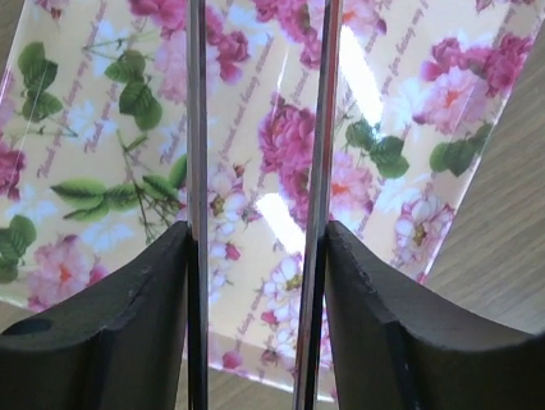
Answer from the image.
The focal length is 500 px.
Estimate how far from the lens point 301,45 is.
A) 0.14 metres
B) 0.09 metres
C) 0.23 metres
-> C) 0.23 metres
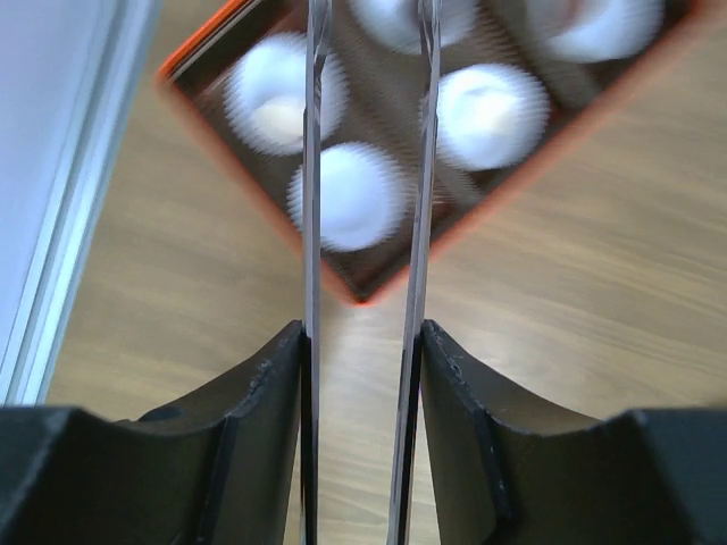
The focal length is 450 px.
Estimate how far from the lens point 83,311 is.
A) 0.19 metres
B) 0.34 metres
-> B) 0.34 metres
